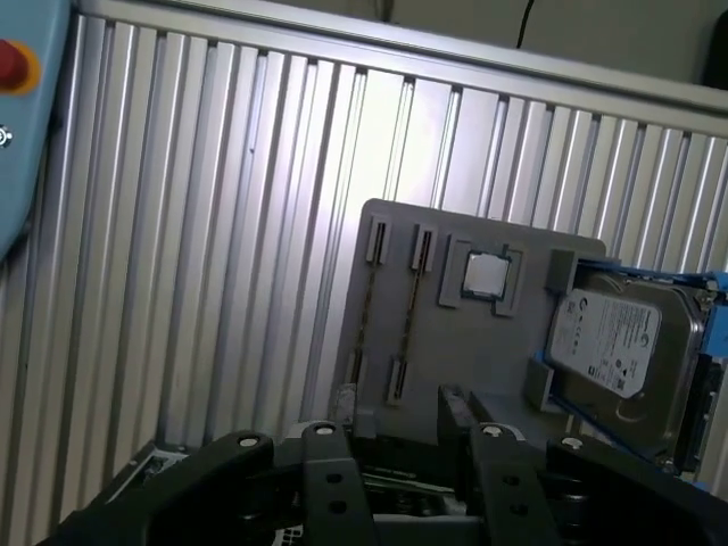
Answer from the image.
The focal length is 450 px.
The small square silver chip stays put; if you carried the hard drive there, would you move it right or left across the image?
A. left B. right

A

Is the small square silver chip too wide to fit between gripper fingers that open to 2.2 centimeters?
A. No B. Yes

B

